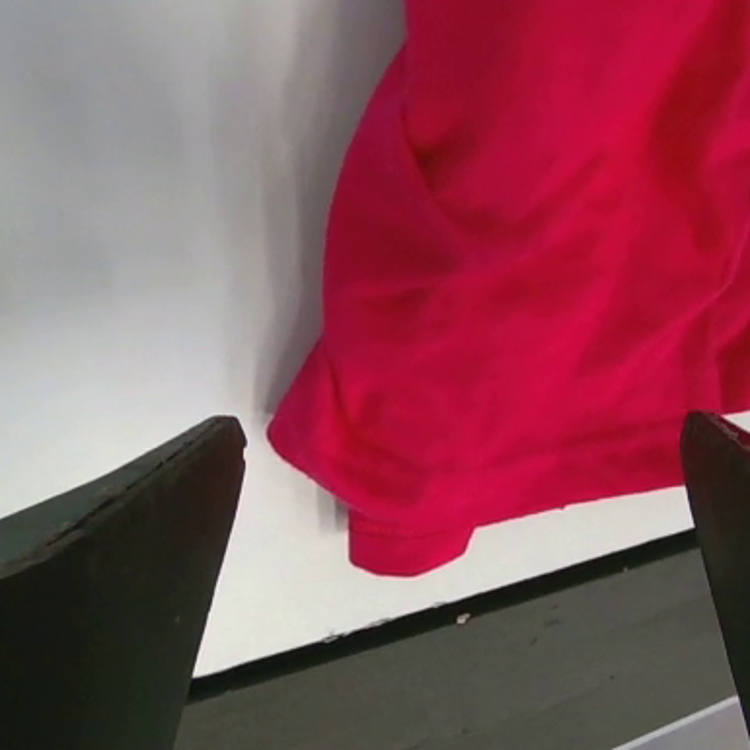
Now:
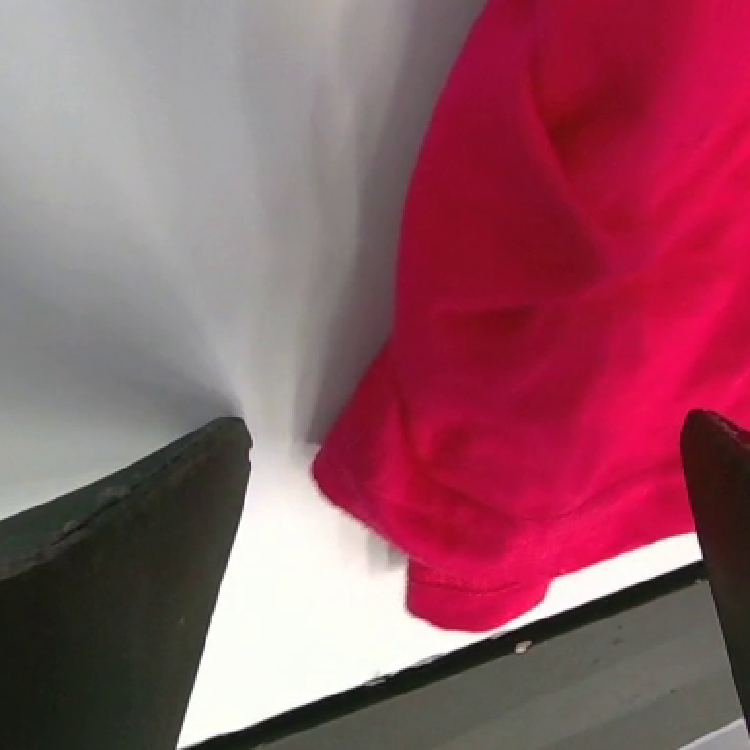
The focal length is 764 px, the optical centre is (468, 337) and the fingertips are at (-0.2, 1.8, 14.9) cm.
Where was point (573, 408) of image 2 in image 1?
[472, 383]
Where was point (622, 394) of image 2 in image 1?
[517, 374]
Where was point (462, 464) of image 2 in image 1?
[382, 423]
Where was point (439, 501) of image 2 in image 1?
[367, 456]
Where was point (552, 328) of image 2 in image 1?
[446, 313]
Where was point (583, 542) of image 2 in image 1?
[492, 498]
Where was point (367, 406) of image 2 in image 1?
[307, 377]
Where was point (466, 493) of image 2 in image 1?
[388, 449]
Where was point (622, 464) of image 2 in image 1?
[523, 435]
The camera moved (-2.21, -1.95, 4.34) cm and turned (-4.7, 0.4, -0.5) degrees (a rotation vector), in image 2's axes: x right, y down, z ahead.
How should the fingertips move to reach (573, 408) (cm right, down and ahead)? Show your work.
Match in image 1: (472, 383)
Lens distortion: small
With the camera's turn undone = (472, 383) rotated by (4.7, -0.4, 0.5) degrees = (467, 320)
Parallax in x = 467 - 573 = -106 px
Pixels from centre = 467 - 468 = -1 px
Depth = (focal length * move right - pixels from centre * move ahead) / parallax = (764 * (-2.21) - (-1) * 4.34) / (-106) = (-1688.44 - (-4.34)) / (-106) = -1684.1 / (-106) = 15.9 cm
Right of the camera = (x - centre x) * depth / focal length = (573 - 468) * 15.9 / 764 = 2.2 cm
Down from the camera = (y - centre y) * depth / focal length = (408 - 337) * 15.9 / 764 = 1.5 cm
From the fingertips = (right, down, depth) - fingertips = (2.2, 1.5, 15.9) - (-0.2, 1.8, 14.9) = (2.4, -0.3, 1.0) cm
Is that point where the fingertips would close? maybe
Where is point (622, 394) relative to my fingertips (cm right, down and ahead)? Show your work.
Match in image 1: (517, 374)
Lens distortion: small
With the camera's turn undone = (517, 374) rotated by (4.7, -0.4, 0.5) degrees = (512, 312)
Parallax in x = 512 - 622 = -110 px
Pixels from centre = 512 - 468 = 44 px
Depth = (focal length * move right - pixels from centre * move ahead) / parallax = (764 * (-2.21) - 44 * 4.34) / (-110) = (-1688.44 - 190.96) / (-110) = -1879.4 / (-110) = 17.1 cm
Right of the camera = (x - centre x) * depth / focal length = (622 - 468) * 17.1 / 764 = 3.4 cm
Down from the camera = (y - centre y) * depth / focal length = (394 - 337) * 17.1 / 764 = 1.3 cm
From the fingertips = (right, down, depth) - fingertips = (3.4, 1.3, 17.1) - (-0.2, 1.8, 14.9) = (3.6, -0.5, 2.2) cm
Is that point where the fingertips would close? no
